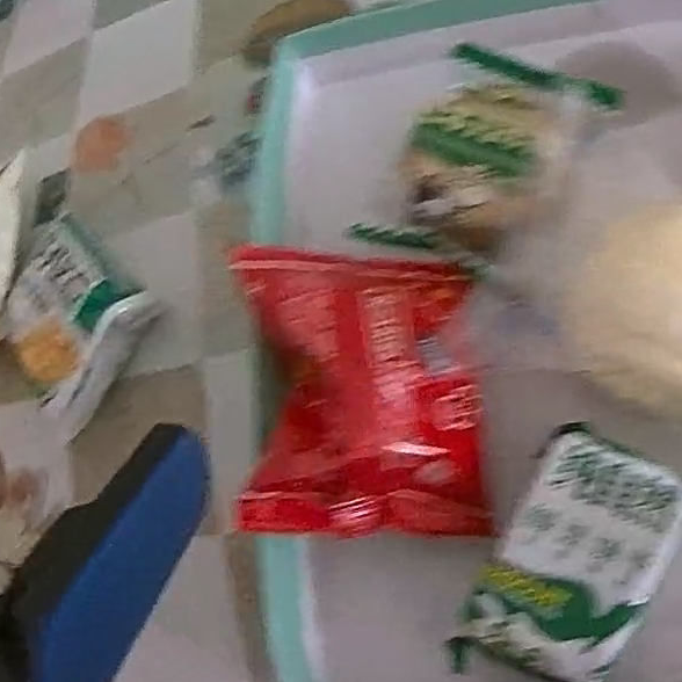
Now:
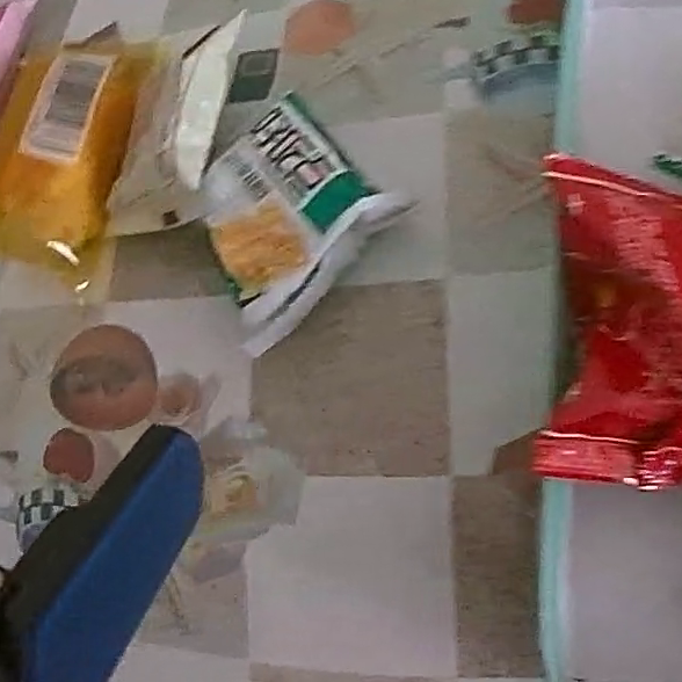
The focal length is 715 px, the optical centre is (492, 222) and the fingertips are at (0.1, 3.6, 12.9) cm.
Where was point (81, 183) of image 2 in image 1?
out of view
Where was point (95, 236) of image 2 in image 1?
out of view
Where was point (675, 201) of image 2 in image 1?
[364, 268]
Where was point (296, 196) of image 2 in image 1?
[68, 308]
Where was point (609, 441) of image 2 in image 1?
[300, 498]
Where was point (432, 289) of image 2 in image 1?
[191, 372]
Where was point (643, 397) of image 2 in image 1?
[321, 456]
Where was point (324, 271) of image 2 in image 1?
[99, 370]
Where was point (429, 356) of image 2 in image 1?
[195, 432]
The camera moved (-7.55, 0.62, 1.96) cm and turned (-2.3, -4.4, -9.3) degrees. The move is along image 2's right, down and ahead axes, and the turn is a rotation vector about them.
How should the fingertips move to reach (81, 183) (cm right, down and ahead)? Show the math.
In image 1: out of view, so can't triangulate
Depth ~ 23.0 cm
Right of the camera ~ -15.0 cm
Down from the camera ~ -1.4 cm
Offset = (right, down, depth) - fingertips = (-15.0, -1.4, 23.0) - (0.1, 3.6, 12.9) = (-15.1, -5.0, 10.1) cm
Between the fingers? no
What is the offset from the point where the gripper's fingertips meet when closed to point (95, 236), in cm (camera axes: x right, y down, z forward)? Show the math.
In image 1: out of view, so can't triangulate
Depth ~ 24.2 cm
Right of the camera ~ -15.1 cm
Down from the camera ~ 0.5 cm
Offset = (right, down, depth) - fingertips = (-15.1, 0.5, 24.2) - (0.1, 3.6, 12.9) = (-15.2, -3.1, 11.3) cm
Between the fingers? no
